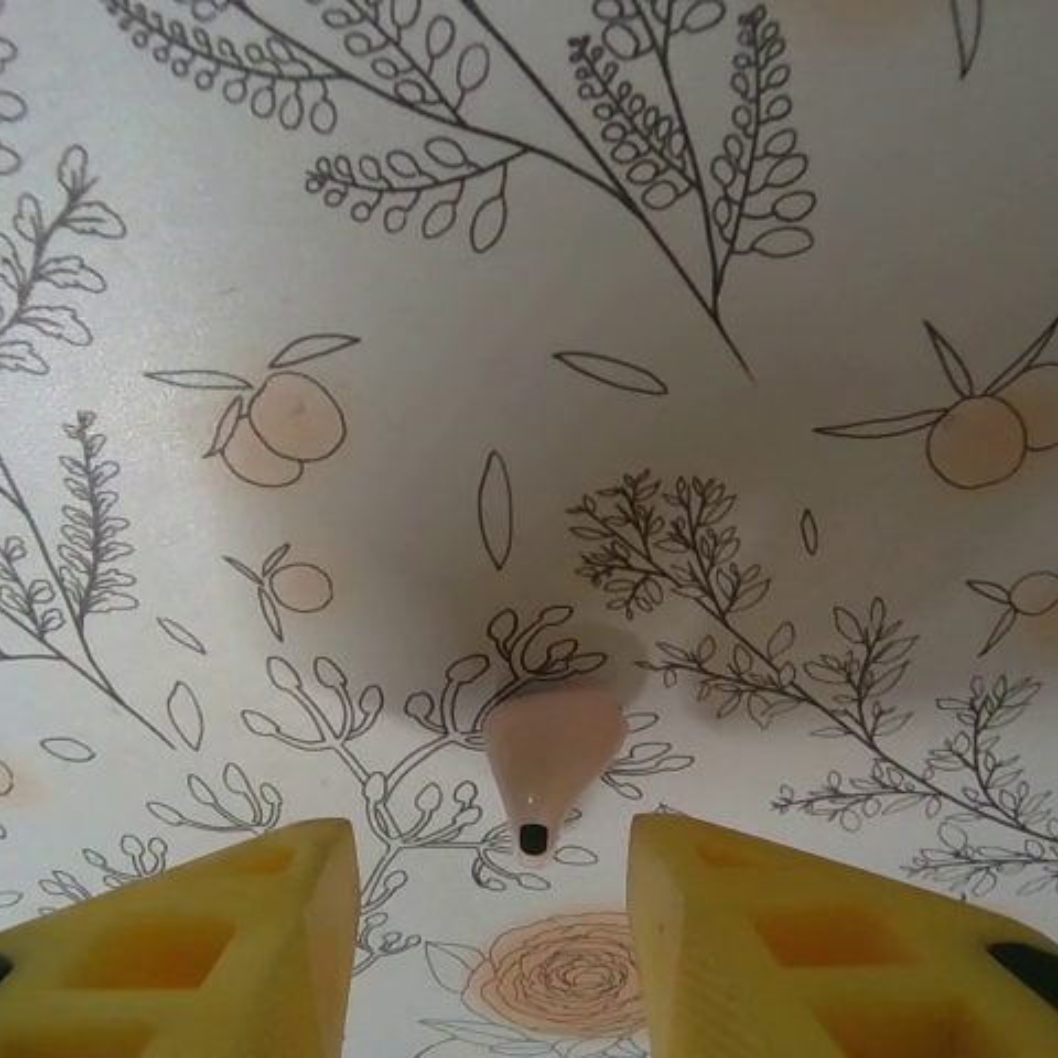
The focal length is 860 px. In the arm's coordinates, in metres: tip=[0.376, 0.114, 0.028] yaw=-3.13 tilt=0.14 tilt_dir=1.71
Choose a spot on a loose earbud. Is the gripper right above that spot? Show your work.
Loose earbud: at (552, 757)
Going straight down, the gripper lands at: (490, 794)
Offset right in the picture ~ 0.007 m
Offset up in the picture ~ 0.003 m
Picture right, in the arm's axes = (cos(yaw), sin(yaw)) = (cos(-3.13), sin(-3.13)) = (-1.000, -0.012)
Picture up, in the arm's axes = (-sin(yaw), cos(yaw)) = (0.012, -1.000)
Move = offset right * picture right + offset up * picture up = 0.007 * (-1.000, -0.012) + 0.003 * (0.012, -1.000) = (-0.007, -0.003) m
Goal = tip + move = (0.376, 0.114) + (-0.007, -0.003) = (0.369, 0.111) m
Length of the move = sqrt((-0.007)**2 + (-0.003)**2) = 0.008 m
Lined up (within 0.02 m)? 0.008 < 0.02, so yes
